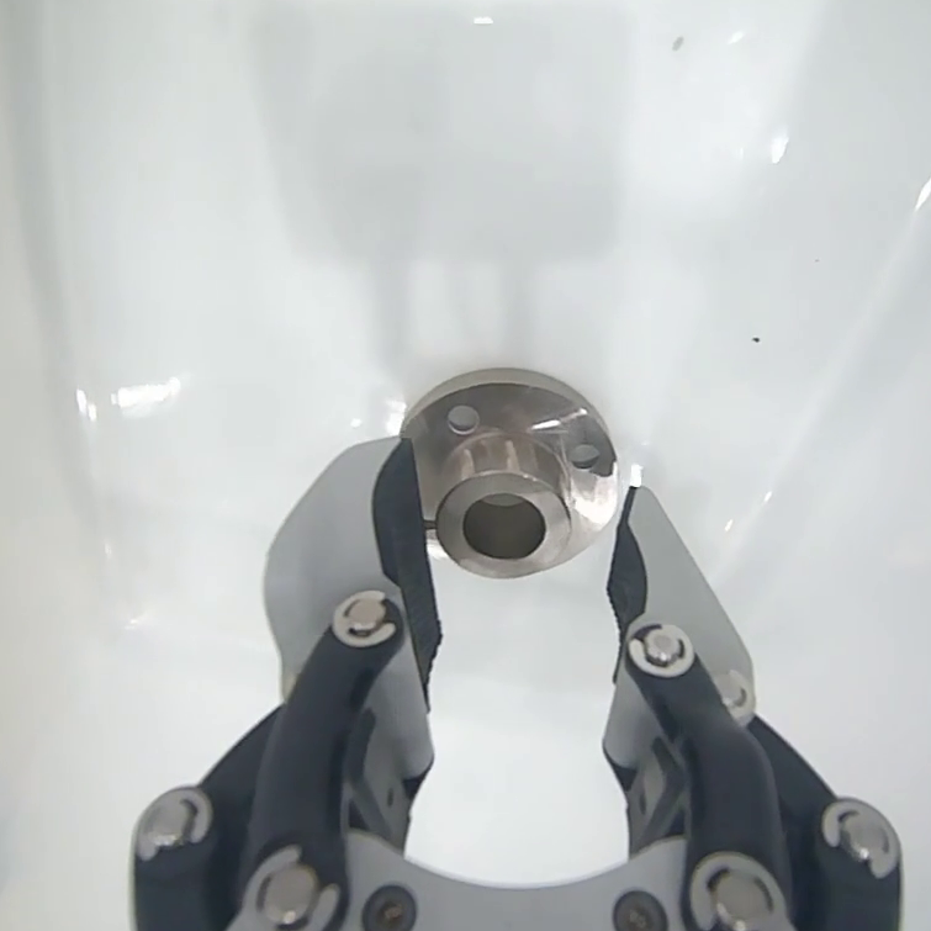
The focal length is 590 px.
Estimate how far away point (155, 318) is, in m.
0.128
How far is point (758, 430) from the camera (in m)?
0.144
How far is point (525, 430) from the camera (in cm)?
13.1
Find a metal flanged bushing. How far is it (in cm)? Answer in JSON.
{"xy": [518, 481], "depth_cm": 12.5}
